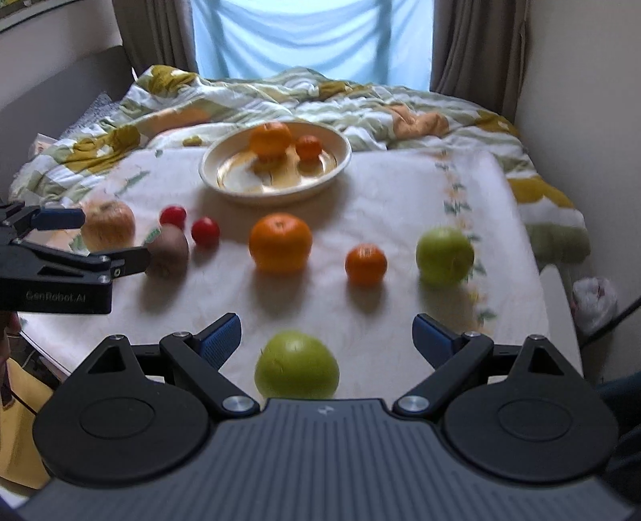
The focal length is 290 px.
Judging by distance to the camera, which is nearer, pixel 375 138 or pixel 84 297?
pixel 84 297

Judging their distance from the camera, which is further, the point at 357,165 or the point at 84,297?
the point at 357,165

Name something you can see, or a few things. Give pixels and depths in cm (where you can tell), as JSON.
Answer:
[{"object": "pale apple", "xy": [108, 225], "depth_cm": 25.4}, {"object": "green apple", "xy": [445, 255], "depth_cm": 23.0}, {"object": "small mandarin", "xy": [365, 263], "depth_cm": 24.6}, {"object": "cream bowl", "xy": [341, 154]}, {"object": "flowered cloth", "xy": [393, 192], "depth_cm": 35.2}]

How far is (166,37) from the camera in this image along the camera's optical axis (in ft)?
3.691

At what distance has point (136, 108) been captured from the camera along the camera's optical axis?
3.147 ft

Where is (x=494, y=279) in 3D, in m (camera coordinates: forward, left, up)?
(0.255, -0.166, -0.032)

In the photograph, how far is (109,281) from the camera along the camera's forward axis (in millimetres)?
133

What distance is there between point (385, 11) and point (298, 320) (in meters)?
1.530

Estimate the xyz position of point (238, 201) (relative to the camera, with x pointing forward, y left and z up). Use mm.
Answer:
(321, 95, 50)

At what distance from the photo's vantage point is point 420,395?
60 millimetres

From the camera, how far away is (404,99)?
104.2 cm

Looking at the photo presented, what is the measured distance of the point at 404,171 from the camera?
0.385 meters

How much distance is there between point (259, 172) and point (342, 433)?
1.204ft

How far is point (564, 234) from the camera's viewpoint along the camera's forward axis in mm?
433

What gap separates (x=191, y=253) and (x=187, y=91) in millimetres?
941

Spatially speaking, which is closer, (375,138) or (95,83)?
(375,138)

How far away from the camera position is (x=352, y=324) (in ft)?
0.770

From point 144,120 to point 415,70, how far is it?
4.256 ft
